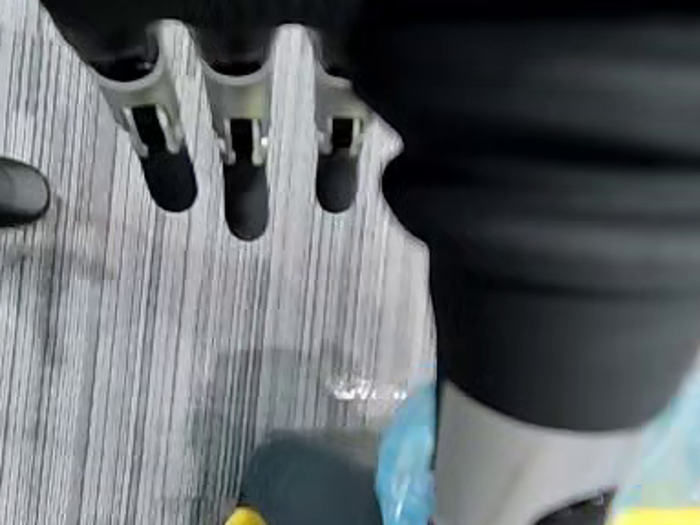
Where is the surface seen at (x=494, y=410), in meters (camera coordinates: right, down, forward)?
(0.018, 0.019, 0.069)

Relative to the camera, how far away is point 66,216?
54.6cm

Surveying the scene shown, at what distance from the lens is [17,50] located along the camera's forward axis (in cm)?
53.9

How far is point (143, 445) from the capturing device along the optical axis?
554 millimetres

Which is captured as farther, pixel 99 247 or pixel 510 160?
pixel 99 247

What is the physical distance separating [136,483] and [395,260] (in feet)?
1.31

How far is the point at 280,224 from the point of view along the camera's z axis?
2.092 ft

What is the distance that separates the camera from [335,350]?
0.65 meters

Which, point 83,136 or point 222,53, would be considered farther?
point 83,136

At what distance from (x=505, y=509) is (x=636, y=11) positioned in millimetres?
62

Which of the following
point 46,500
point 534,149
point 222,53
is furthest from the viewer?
point 46,500

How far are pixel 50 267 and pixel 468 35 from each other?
1.883 feet

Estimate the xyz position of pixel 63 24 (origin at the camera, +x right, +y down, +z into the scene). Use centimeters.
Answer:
(-4.4, -3.6, 8.7)

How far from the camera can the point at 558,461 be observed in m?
0.07

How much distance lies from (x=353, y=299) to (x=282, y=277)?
0.09 meters

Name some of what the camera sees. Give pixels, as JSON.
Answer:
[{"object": "blue bag", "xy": [408, 456]}]

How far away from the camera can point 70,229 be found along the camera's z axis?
1.790 ft

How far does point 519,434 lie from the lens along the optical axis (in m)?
0.07
